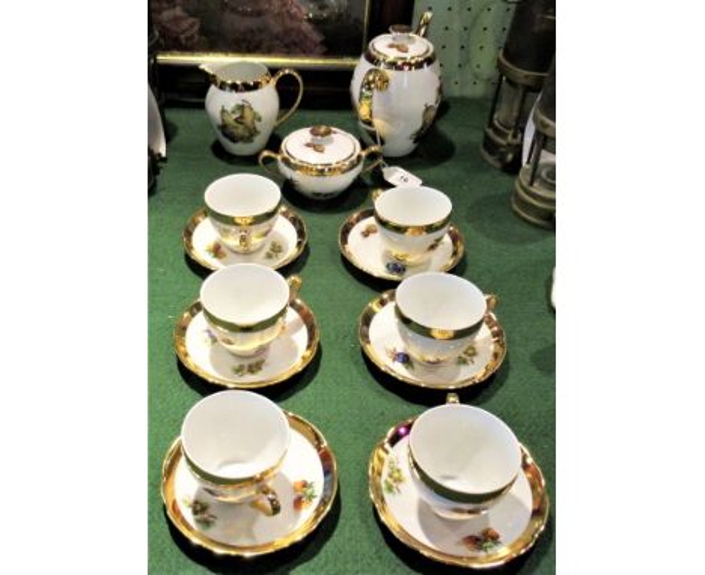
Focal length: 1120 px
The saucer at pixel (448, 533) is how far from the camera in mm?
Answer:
The depth is 898 millimeters.
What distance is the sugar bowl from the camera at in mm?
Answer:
I'd say 1216 millimeters.
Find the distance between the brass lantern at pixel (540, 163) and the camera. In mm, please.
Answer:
The depth is 1270 millimeters.
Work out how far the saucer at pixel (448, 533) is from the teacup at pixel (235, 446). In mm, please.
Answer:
Best guess: 186 millimeters.
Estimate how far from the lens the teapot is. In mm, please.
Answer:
Roughly 1265 millimeters.
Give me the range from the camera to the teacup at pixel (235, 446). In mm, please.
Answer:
918 millimeters, roughly.
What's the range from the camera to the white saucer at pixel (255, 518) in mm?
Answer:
The depth is 893 millimeters.
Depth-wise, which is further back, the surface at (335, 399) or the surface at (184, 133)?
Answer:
The surface at (184, 133), I'd say.
